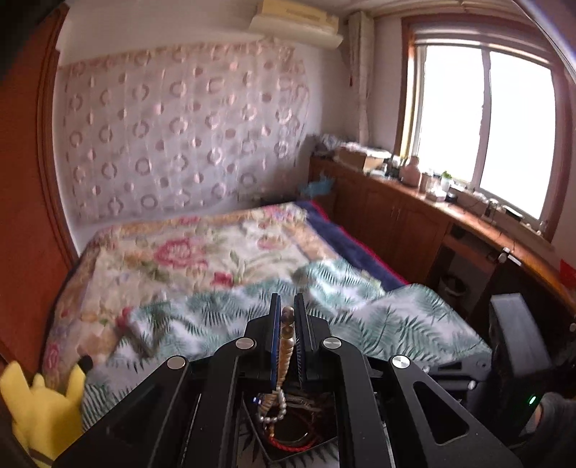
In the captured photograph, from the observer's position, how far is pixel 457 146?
1247 mm

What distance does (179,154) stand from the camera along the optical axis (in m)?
1.592

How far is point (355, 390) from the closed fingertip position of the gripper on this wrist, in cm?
7.8

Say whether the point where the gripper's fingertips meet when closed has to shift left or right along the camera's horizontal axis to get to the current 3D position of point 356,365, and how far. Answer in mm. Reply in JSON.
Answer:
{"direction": "right", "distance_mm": 25}

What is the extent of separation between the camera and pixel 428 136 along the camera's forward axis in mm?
1463

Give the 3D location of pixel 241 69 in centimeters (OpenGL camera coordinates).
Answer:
(-38.9, 149.5, -141.7)

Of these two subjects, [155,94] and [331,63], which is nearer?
[155,94]

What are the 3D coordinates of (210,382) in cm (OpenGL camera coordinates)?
(-2.4, -4.3, -5.6)

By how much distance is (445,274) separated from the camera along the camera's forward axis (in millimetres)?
1364

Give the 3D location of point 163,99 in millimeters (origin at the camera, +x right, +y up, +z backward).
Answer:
(-991, 1167, -1280)

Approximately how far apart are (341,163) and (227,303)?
1.600 m

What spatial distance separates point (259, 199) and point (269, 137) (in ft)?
2.043

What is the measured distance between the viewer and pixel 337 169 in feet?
6.042

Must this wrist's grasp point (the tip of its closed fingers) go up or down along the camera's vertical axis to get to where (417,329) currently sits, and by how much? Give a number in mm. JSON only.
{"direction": "down", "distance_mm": 120}

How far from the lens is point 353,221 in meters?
1.796

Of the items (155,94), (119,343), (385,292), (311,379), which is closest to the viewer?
(311,379)

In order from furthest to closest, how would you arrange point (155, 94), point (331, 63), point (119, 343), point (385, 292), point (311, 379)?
point (331, 63) > point (155, 94) > point (385, 292) > point (119, 343) > point (311, 379)

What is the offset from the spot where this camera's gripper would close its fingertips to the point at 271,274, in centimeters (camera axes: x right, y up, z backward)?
(-6.2, -8.2, -75.3)

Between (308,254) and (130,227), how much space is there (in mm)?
1019

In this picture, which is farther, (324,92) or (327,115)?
(327,115)

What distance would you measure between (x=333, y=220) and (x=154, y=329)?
5.721ft

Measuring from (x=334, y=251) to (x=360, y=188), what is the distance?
32.67 inches

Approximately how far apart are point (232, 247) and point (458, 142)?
1.834 meters

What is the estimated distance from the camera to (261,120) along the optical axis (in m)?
1.738

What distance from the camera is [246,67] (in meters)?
1.417

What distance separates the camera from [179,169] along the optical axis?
165.2 cm
